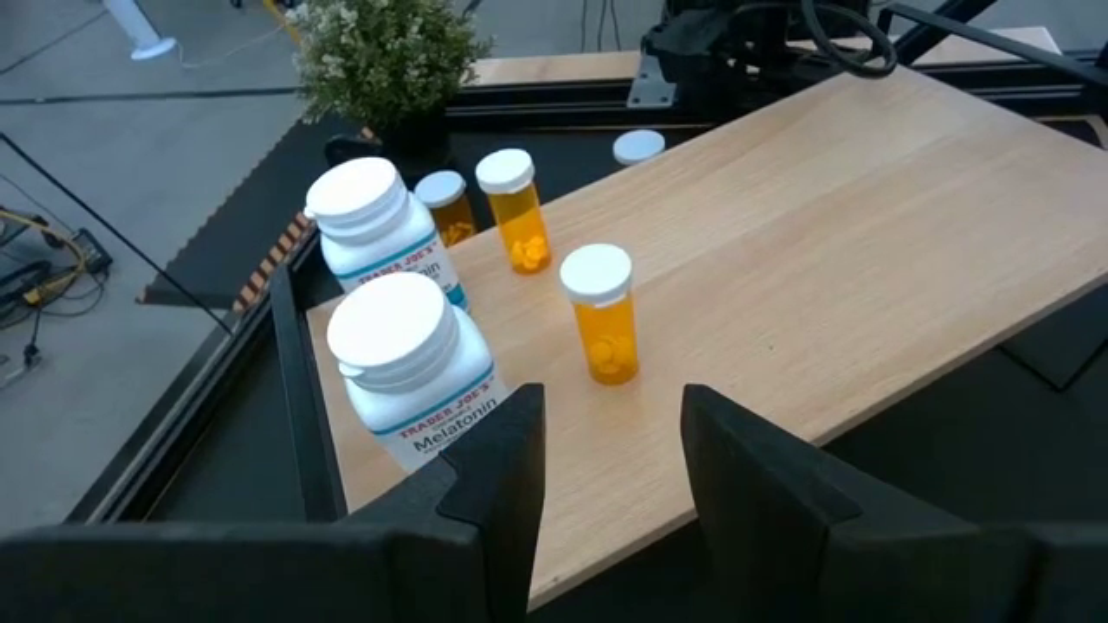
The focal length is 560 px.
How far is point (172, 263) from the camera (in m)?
2.017
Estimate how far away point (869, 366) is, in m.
0.228
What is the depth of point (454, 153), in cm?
65.8
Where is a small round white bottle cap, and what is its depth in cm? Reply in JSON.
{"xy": [594, 274], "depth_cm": 20.4}
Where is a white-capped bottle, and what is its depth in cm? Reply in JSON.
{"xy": [378, 241], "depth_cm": 23.3}
